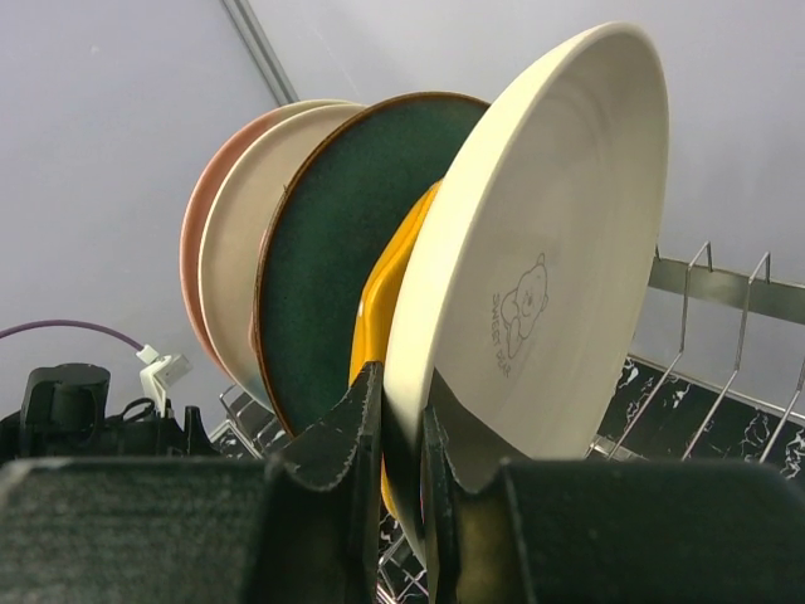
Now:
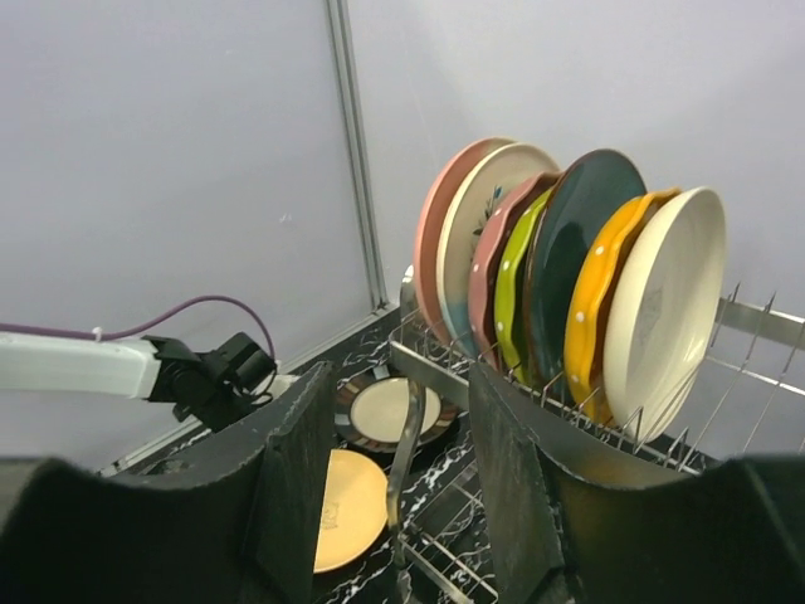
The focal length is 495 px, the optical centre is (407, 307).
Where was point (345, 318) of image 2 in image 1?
hidden
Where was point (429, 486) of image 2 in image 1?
hidden
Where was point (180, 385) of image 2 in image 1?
moved
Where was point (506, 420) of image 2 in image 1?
on the gripper
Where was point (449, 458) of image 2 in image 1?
hidden
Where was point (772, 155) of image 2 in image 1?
out of view
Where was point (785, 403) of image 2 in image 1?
out of view
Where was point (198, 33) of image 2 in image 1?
[47, 39]
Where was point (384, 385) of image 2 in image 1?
hidden
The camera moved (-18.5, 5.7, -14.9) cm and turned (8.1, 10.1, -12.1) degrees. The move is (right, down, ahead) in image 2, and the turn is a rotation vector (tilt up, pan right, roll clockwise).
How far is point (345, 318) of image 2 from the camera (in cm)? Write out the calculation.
Same point in image 1: hidden, so can't triangulate
Estimated depth ≈ 118.4 cm
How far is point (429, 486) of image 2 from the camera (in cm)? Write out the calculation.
Same point in image 1: hidden, so can't triangulate
Estimated depth ≈ 75.0 cm
